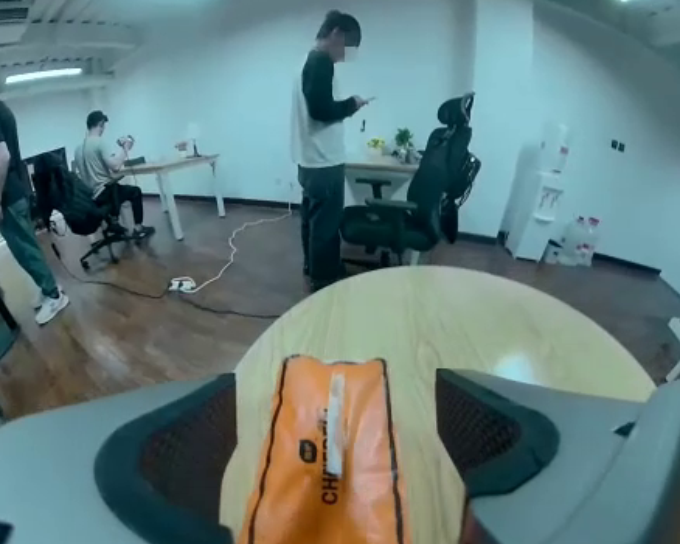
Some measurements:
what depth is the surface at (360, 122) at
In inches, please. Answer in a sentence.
The camera sees the surface at (360, 122) at a depth of 77.9 in.
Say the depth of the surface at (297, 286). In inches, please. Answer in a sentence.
Looking through the camera, the surface at (297, 286) is about 59.0 in away.
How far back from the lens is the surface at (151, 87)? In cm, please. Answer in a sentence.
In this image, the depth of the surface at (151, 87) is roughly 209.8 cm.
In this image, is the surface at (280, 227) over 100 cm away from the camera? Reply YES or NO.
YES
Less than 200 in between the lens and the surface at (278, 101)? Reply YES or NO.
YES
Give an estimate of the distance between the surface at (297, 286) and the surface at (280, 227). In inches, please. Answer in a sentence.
A string stretched from the surface at (297, 286) to the surface at (280, 227) would measure 37.8 in.
